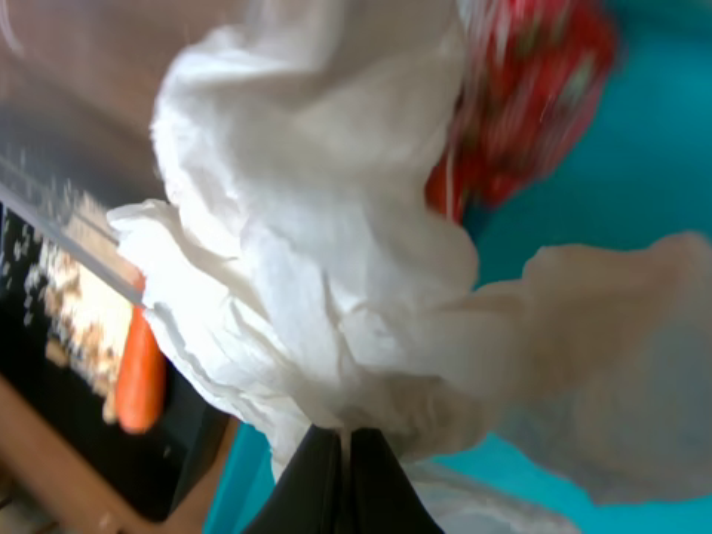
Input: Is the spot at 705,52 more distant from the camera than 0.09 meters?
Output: yes
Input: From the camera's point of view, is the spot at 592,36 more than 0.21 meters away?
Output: no
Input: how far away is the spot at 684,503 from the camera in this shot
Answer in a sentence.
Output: That's 0.189 meters.
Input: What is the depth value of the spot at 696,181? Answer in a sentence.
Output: It's about 0.166 meters away.
